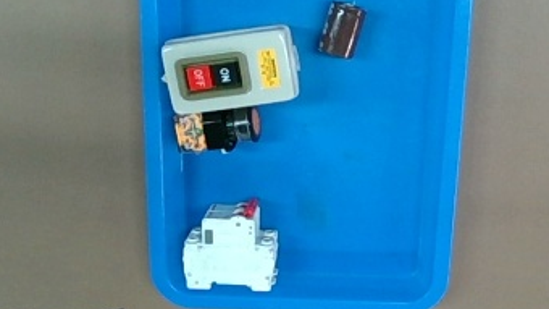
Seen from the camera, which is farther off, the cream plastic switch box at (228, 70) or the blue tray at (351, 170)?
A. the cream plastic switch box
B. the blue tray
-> B
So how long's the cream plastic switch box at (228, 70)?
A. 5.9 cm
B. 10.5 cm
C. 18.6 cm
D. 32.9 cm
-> B
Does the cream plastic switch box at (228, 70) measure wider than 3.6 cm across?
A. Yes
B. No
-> A
